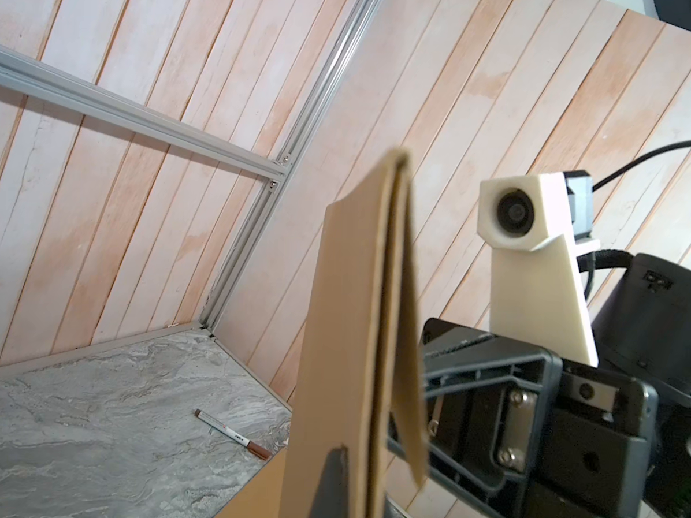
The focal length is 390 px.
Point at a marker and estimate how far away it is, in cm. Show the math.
Pixel: (257, 448)
Endpoints: (194, 413), (269, 457)
Apparent span = √((269 - 194)² + (457 - 413)²) = 87 px
Real span ≈ 13.9 cm
Depth = focal length · real span / apparent span = 390 · 13.9 / 87 = 62.3 cm
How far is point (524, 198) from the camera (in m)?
0.175
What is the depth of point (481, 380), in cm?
15.0
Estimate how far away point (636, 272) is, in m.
0.219
